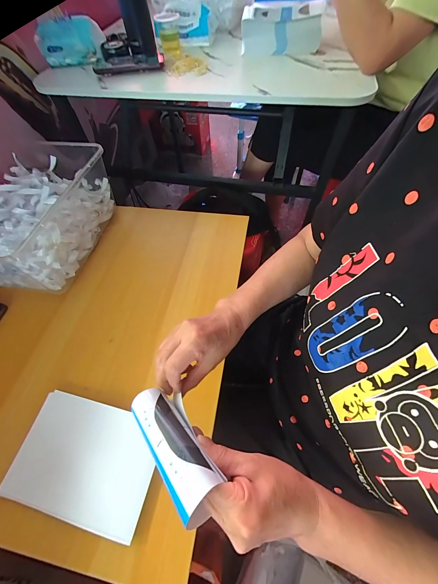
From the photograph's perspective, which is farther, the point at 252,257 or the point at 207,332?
the point at 252,257

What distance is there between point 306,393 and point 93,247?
1.595 ft

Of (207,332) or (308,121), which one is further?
(308,121)

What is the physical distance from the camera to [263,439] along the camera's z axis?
0.38 meters

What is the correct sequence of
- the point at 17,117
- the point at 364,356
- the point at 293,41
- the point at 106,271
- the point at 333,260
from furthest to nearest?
the point at 293,41 > the point at 17,117 > the point at 106,271 > the point at 333,260 > the point at 364,356

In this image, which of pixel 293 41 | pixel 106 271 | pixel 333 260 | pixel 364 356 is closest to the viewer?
pixel 364 356

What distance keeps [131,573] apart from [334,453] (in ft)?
0.87

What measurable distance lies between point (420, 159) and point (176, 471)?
0.32 meters

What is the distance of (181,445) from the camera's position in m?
0.22

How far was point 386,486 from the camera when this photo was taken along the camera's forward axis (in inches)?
7.36

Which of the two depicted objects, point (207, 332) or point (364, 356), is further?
point (207, 332)

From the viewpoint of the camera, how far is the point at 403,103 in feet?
2.00

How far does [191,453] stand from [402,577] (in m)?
0.20

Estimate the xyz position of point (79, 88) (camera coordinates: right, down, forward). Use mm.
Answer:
(-314, -458, 539)

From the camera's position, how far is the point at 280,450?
0.37 metres

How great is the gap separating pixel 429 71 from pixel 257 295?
0.74 m

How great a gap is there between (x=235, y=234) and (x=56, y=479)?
50.6cm

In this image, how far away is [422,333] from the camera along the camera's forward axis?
16.8 centimetres

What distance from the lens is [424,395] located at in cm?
16.8

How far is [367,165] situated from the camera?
235 mm

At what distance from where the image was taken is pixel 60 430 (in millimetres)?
326

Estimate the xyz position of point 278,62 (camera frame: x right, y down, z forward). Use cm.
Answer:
(15.8, -61.2, 63.8)

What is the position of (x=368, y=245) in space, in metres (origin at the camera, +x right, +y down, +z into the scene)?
(0.137, -0.042, 0.219)
